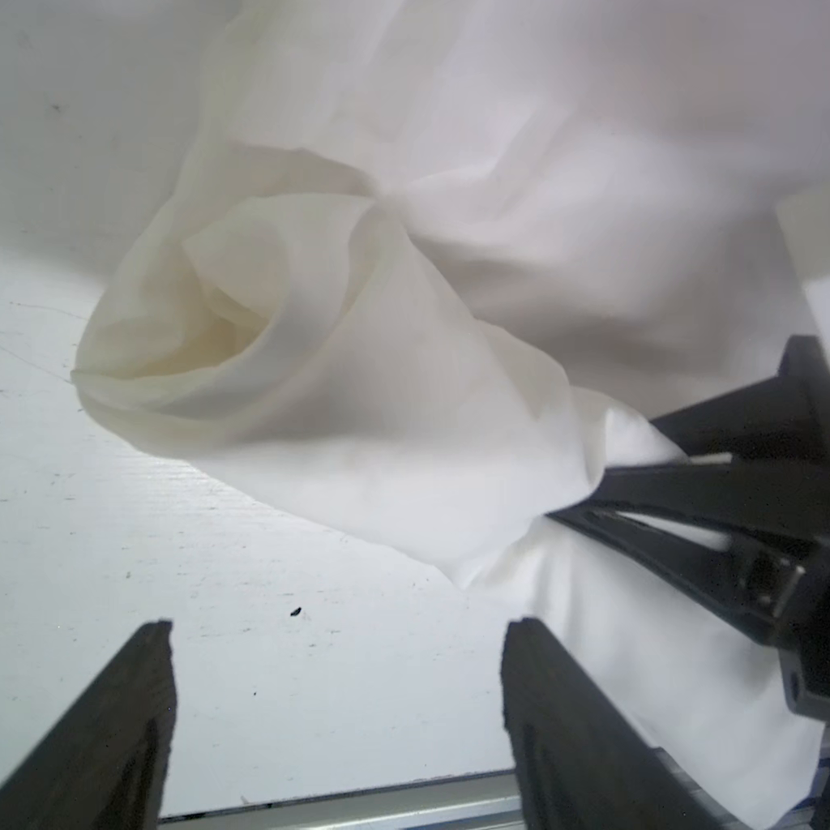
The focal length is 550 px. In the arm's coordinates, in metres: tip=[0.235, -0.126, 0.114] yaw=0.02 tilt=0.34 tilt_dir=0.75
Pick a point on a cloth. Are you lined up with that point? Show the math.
Cloth: at (536, 65)
Spot straight below the gripper: (272, 415)
Gap right in the picture ≈ 0.090 m
Gap up in the picture ≈ 0.110 m
Picture right, in the arm's axes = (cos(yaw), sin(yaw)) = (cos(0.02), sin(0.02)) = (1.000, 0.020)
Picture up, in the arm's axes = (-sin(yaw), cos(yaw)) = (-0.020, 1.000)
Move = gap right · picture right + gap up · picture up = 0.090 · (1.000, 0.020) + 0.110 · (-0.020, 1.000) = (0.088, 0.112) m
Goal = tip + move = (0.235, -0.126) + (0.088, 0.112) = (0.323, -0.014) m
Distance to move = √(0.088² + 0.112²) = 0.142 m
Lined up (within 0.02 m)? 0.142 ≥ 0.02, so no
